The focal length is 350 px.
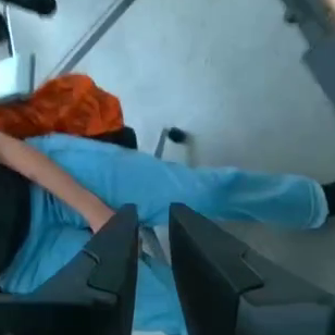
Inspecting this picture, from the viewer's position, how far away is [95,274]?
6.1 centimetres

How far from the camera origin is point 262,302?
0.182 feet

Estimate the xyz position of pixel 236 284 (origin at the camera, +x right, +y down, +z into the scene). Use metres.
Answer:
(0.011, 0.020, 0.062)

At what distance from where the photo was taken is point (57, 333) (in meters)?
0.033

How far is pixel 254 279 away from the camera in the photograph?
0.210 feet

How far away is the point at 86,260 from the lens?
66 millimetres

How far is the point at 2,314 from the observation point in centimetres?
3.2

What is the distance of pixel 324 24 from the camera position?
25.9 centimetres

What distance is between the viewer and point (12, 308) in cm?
3.2

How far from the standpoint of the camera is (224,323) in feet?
0.217
